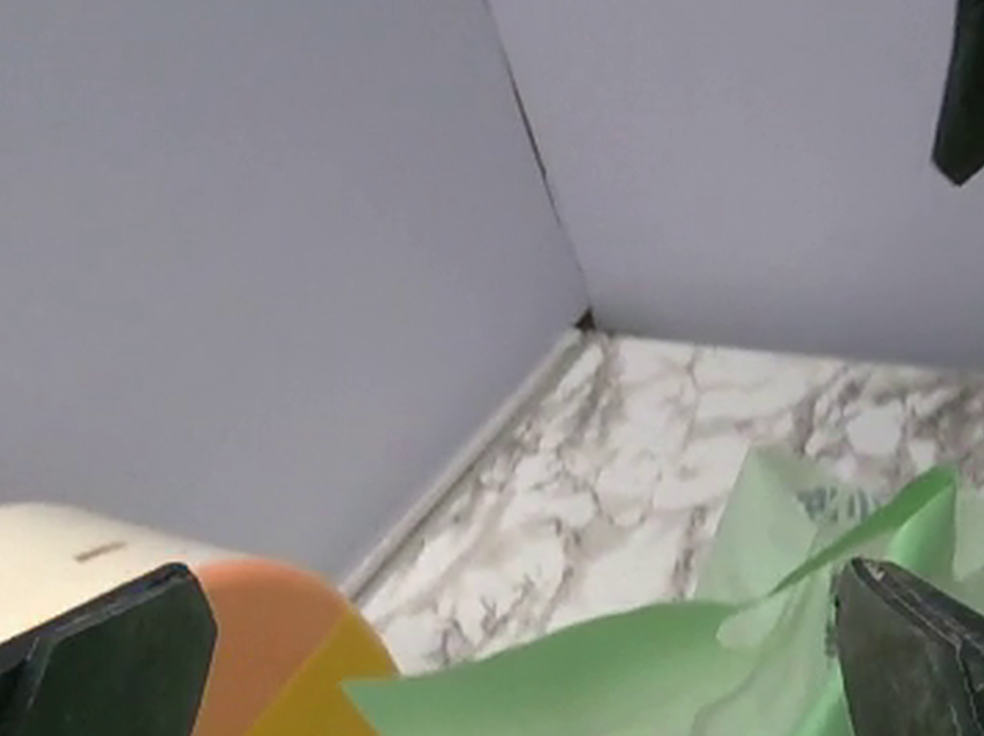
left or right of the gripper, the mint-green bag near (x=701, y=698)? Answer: right
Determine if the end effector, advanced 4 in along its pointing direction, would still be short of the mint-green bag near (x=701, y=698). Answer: no
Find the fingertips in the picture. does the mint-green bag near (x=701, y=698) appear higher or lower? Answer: lower
